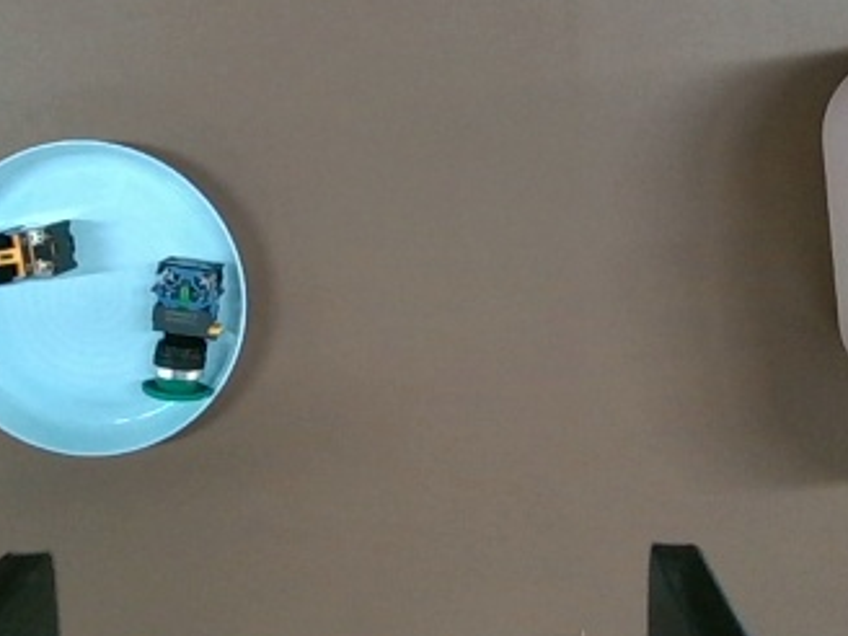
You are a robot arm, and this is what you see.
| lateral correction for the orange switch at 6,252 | Left. |
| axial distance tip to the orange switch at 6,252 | 38.8 centimetres. |
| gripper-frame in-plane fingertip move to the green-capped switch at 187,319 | 12.3 centimetres to the left, 4.6 centimetres down. |
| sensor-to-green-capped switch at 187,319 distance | 56.5 centimetres. |
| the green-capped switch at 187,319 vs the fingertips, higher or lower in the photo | Higher. |
